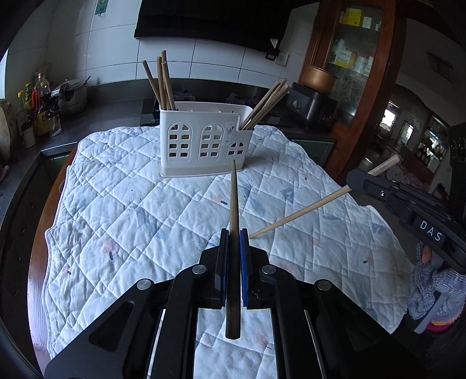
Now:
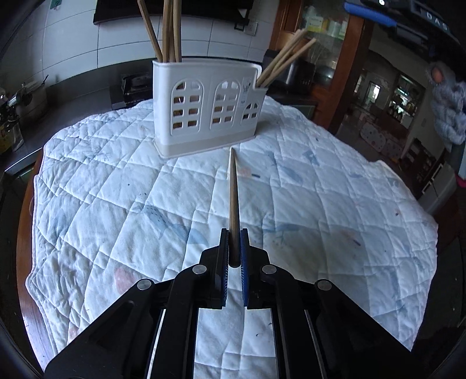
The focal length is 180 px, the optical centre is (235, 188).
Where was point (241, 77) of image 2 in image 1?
[224, 121]
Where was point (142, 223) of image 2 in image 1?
[132, 216]
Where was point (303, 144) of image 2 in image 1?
[288, 181]
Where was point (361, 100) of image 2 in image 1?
[394, 140]
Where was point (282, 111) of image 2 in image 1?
[285, 147]
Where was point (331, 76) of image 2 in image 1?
[353, 113]
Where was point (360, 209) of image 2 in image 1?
[316, 249]
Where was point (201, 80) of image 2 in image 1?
[190, 124]
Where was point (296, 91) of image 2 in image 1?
[316, 127]
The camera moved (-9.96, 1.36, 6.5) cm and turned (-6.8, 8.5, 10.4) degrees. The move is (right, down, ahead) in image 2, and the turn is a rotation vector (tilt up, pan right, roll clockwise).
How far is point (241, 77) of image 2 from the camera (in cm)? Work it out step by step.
Same point in image 1: (224, 121)
Lens distortion: too large to triangulate
Depth: about 22.8 cm
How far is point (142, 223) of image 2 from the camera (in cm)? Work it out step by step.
Same point in image 1: (132, 216)
Lens distortion: too large to triangulate
Depth: about 17.6 cm
